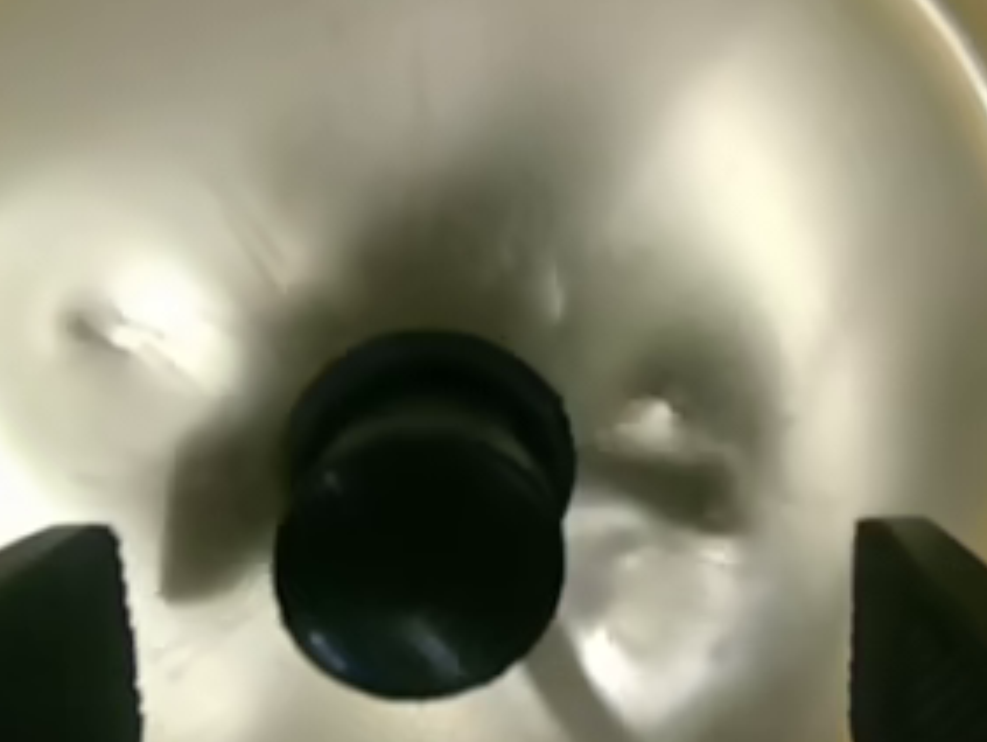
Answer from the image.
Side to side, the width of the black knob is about 23 millimeters.
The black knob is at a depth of 111 millimeters.
